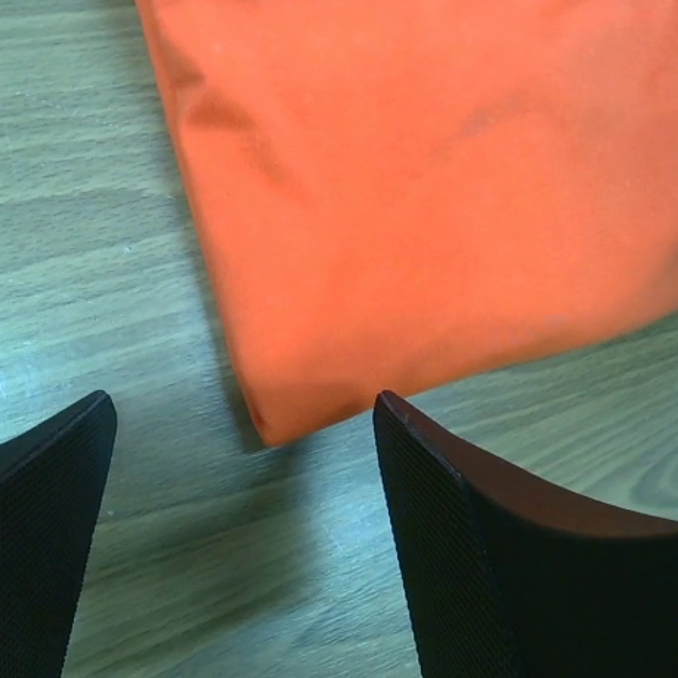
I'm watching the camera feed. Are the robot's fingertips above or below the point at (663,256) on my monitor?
below

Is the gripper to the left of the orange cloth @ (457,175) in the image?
yes

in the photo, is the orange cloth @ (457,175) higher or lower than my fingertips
higher

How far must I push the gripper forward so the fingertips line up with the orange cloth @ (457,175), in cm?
6.7

